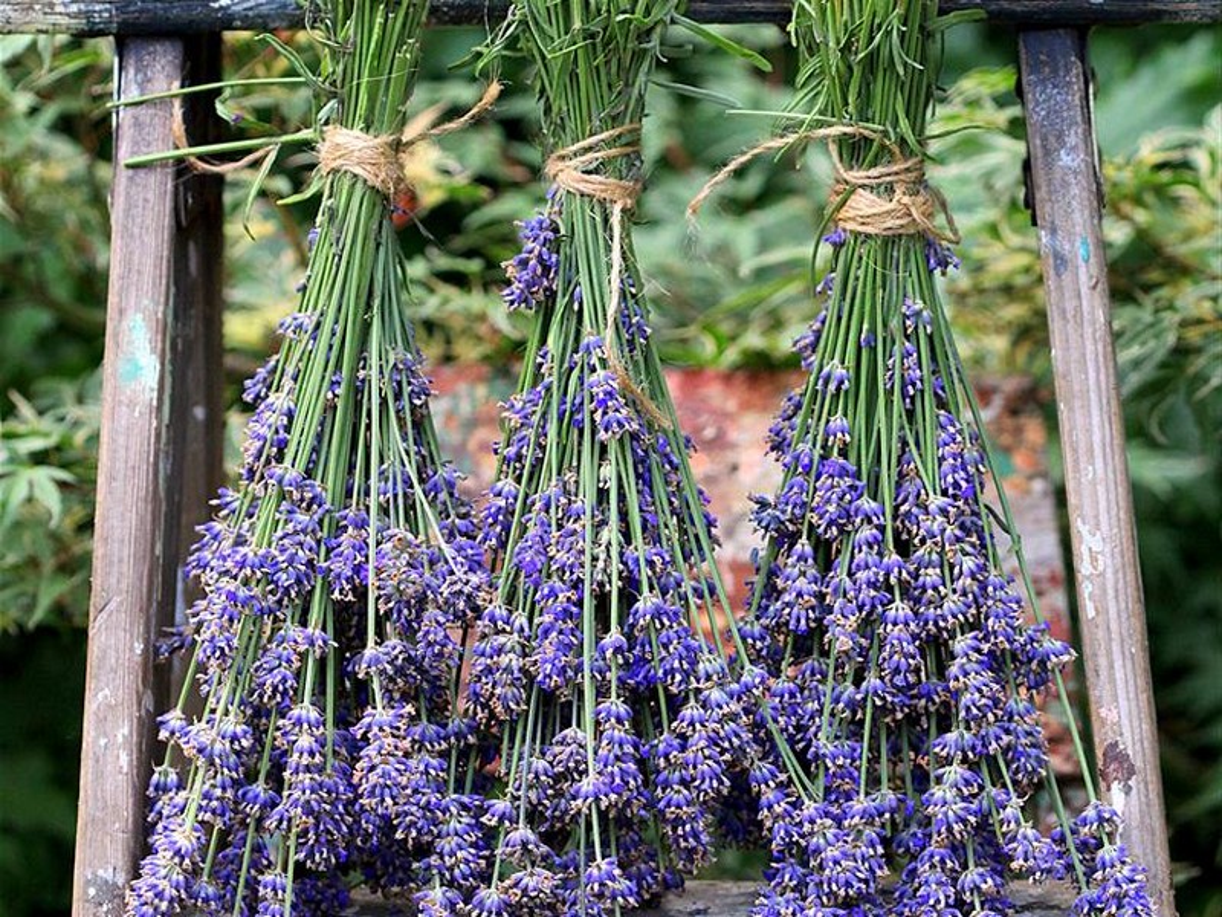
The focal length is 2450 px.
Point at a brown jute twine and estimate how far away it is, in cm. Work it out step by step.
Location: (359, 147)
Endpoints: (191, 165), (494, 104)
Apparent size = √((494 - 191)² + (165 - 104)²) = 309 px
Real size ≈ 11.1 cm
Distance from the camera = focal length × real size / apparent size = 2450 × 11.1 / 309 = 88.0 cm
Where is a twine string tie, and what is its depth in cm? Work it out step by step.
Location: (620, 204)
Endpoints: (593, 136), (657, 424)
Apparent size = √((657 - 593)² + (424 - 136)²) = 295 px
Real size ≈ 10.4 cm
Distance from the camera = focal length × real size / apparent size = 2450 × 10.4 / 295 = 86.4 cm
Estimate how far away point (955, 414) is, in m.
0.884
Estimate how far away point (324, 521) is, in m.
0.853
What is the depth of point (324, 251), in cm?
88.1
